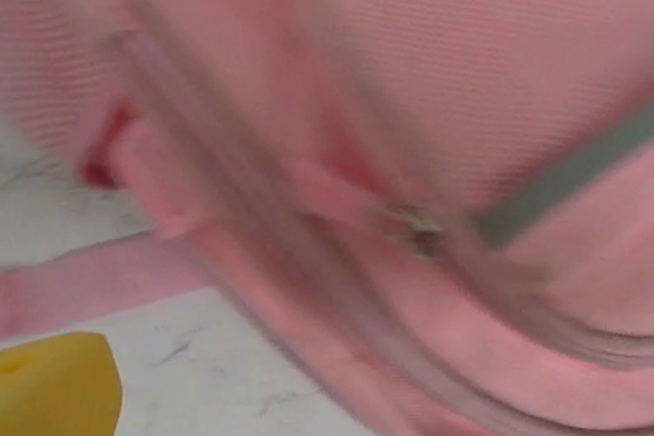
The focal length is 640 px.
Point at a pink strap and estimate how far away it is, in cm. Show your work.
Location: (107, 277)
Endpoints: (81, 250), (96, 317)
Size in the image = √((96 - 81)² + (317 - 250)²) = 69 px
True size ≈ 2.6 cm
Depth = focal length · true size / size in the image = 640 · 2.6 / 69 = 24.1 cm
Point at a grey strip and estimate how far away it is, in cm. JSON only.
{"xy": [566, 177], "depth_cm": 14.7}
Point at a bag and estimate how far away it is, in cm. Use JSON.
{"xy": [523, 92], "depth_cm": 15.4}
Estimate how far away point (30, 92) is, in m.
0.20
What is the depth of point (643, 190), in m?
0.15
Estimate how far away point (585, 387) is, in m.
0.16
